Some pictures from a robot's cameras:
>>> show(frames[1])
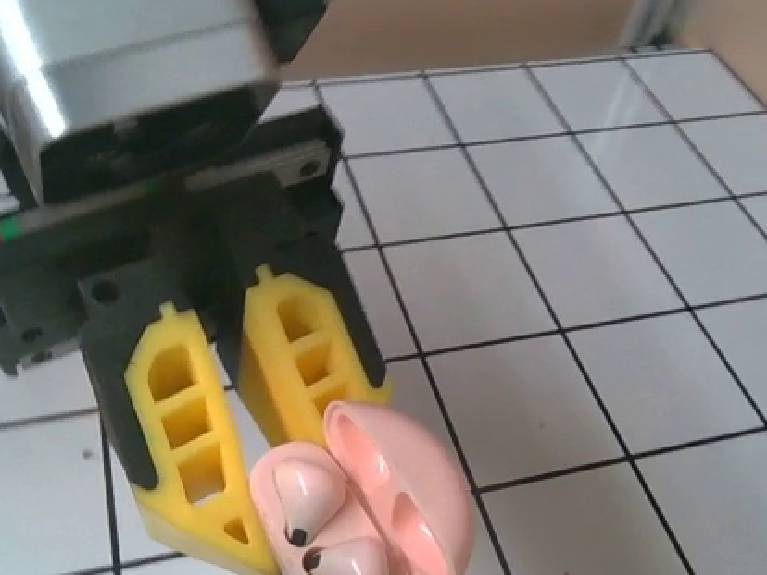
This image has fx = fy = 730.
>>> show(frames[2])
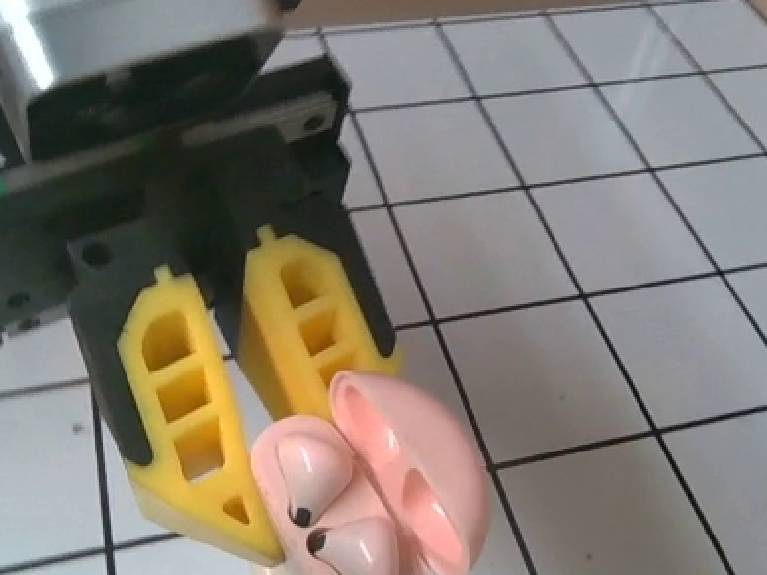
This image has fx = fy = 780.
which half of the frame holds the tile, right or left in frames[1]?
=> right
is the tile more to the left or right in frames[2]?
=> right
